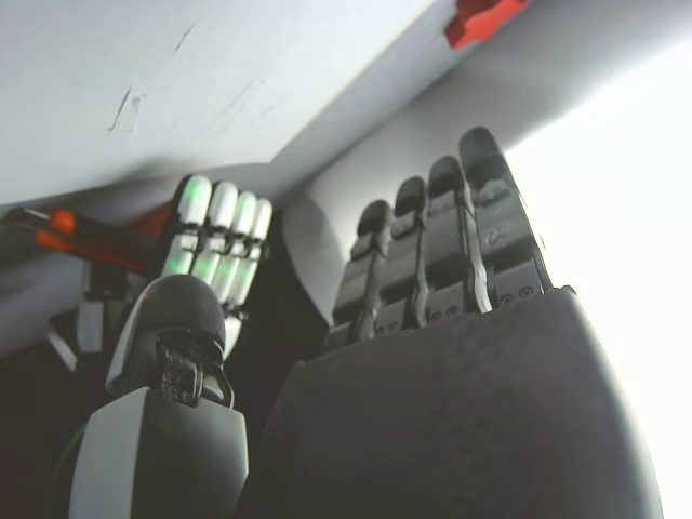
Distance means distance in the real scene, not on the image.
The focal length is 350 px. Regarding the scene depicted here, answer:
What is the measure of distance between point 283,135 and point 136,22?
0.544 ft

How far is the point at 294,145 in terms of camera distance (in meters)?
0.32

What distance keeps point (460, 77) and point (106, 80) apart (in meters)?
0.31

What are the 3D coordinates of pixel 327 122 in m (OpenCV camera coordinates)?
(-0.037, -0.133, 0.309)

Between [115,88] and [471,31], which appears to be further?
[471,31]

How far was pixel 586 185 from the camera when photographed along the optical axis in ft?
1.12

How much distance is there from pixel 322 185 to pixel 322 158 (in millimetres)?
62

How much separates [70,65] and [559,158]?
1.197ft

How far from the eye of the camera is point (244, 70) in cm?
17.9

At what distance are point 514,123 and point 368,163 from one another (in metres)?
0.17

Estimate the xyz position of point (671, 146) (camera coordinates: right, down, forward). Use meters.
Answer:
(0.252, -0.109, 0.292)

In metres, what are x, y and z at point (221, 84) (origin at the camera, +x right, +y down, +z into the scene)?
(-0.075, -0.097, 0.179)

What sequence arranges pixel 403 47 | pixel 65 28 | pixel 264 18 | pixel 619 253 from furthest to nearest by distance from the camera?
1. pixel 619 253
2. pixel 403 47
3. pixel 264 18
4. pixel 65 28

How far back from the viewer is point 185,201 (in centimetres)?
22.2

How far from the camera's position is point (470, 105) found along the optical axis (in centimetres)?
35.8

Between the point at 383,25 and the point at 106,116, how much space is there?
15.2 centimetres

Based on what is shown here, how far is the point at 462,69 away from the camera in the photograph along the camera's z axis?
0.35m

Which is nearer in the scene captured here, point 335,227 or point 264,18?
point 264,18

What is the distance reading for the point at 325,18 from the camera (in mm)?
172

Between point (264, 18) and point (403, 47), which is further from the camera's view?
point (403, 47)

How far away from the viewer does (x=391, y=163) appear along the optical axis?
42.4 cm

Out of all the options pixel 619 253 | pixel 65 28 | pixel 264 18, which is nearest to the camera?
pixel 65 28

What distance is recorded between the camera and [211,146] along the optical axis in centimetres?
23.9
